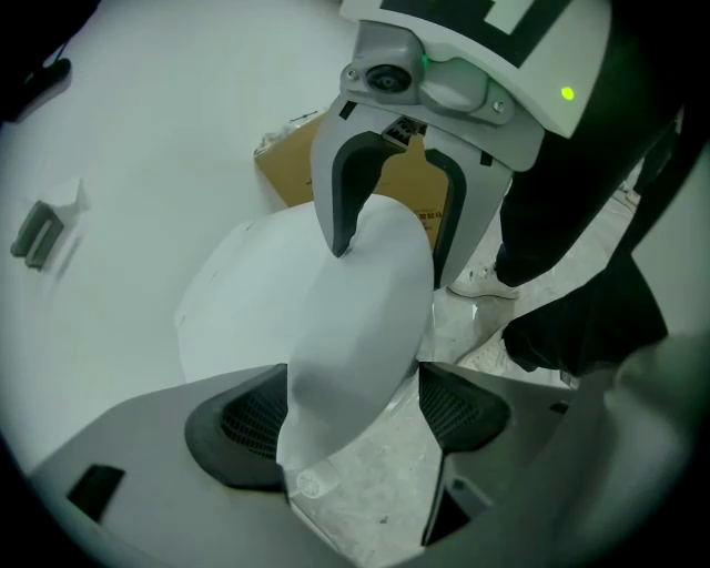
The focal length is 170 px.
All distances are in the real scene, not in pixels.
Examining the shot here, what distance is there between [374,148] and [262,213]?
791 mm

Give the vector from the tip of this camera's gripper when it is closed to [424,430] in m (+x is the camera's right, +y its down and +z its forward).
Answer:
(0.194, 0.381, 0.267)

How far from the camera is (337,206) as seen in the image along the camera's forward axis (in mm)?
124

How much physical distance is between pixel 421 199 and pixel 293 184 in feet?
1.82

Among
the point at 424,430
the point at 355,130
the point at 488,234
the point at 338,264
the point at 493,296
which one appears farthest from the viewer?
the point at 488,234

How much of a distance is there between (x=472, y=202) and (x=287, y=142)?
2.367 ft

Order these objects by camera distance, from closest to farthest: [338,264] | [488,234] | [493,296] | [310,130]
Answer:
[338,264] < [310,130] < [493,296] < [488,234]

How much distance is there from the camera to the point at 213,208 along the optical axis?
0.51 m

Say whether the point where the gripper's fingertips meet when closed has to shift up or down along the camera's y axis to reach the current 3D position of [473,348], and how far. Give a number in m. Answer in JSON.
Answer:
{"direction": "down", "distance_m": 0.163}

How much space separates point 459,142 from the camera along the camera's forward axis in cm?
7.2

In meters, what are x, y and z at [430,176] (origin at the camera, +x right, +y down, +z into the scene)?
(0.245, -0.347, 0.465)

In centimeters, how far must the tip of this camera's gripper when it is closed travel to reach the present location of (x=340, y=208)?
11.5

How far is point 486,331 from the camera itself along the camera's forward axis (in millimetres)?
477

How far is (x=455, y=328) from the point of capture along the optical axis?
523mm

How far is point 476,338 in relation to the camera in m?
0.48

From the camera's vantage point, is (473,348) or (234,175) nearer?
(473,348)

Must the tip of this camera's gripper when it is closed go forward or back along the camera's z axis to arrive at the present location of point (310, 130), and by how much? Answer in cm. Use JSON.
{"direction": "forward", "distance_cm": 33.5}

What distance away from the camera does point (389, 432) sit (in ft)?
1.34

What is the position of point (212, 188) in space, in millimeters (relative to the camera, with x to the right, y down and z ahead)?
(-564, -377, 489)

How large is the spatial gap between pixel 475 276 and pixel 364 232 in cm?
64.3

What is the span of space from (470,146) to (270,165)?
2.764ft

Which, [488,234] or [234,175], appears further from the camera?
[488,234]

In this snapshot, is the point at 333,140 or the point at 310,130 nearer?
the point at 333,140

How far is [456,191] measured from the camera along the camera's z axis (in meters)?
0.09

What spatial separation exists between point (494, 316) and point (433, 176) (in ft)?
1.71

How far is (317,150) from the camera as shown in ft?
0.35

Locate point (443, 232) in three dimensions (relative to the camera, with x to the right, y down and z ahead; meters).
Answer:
(0.062, -0.036, 0.108)
